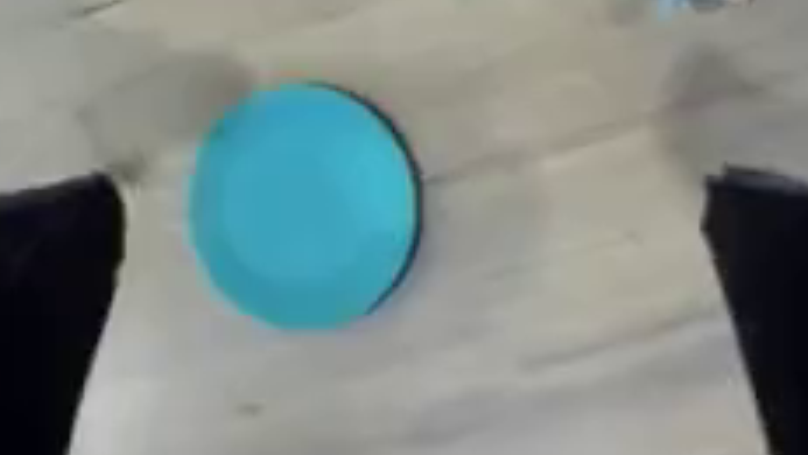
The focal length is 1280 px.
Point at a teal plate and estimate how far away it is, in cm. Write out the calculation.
Location: (302, 187)
Endpoints: (304, 85), (304, 327)
Span in pixels = 327 - 85 = 242 px
True span ≈ 11.3 cm
Depth = focal length * true span / span in pixels = 1280 * 11.3 / 242 = 59.8 cm
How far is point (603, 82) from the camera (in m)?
0.565
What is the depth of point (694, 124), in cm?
55.4
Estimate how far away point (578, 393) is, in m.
0.567
